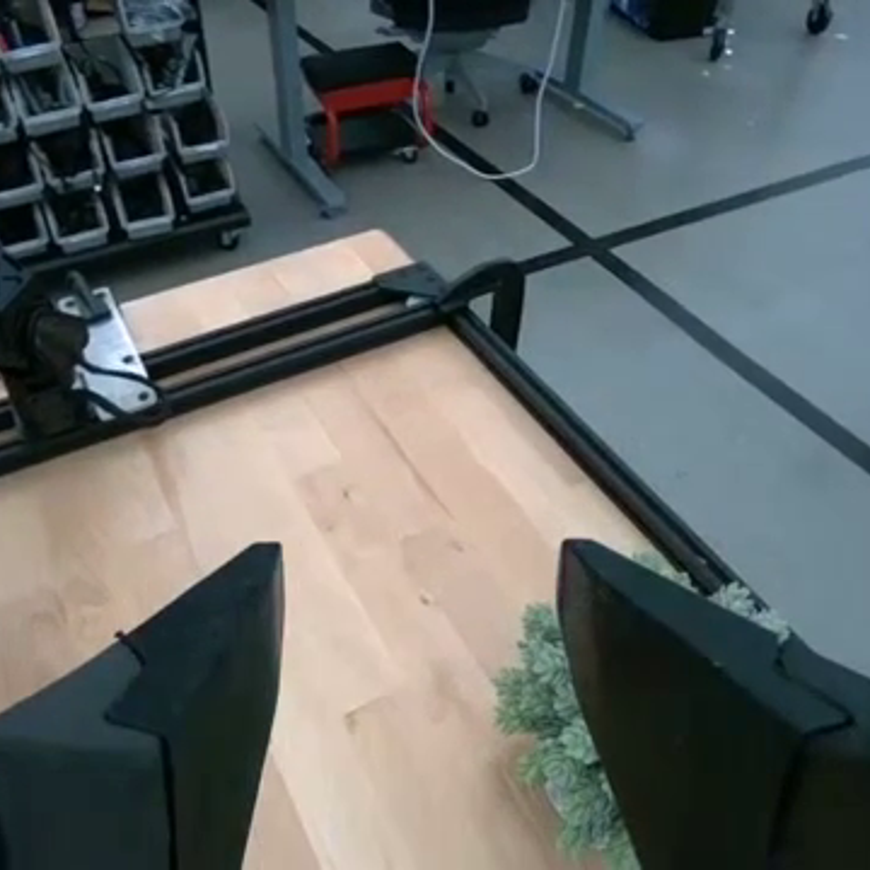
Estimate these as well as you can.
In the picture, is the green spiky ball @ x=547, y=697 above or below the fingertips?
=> Below.
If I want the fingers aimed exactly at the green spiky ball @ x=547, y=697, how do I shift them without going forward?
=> 8.8cm to the right; 19.6cm down.
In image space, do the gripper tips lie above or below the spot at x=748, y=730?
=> Above.
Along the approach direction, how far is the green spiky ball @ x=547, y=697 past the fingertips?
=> 21.7cm.
